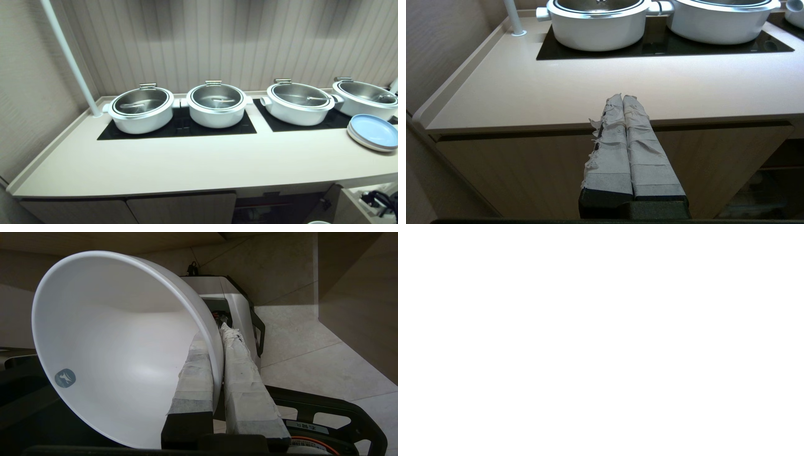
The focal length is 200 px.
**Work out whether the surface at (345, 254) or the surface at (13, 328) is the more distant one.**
The surface at (13, 328).

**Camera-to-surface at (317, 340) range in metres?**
1.035 m.

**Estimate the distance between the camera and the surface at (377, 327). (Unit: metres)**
0.424 m.

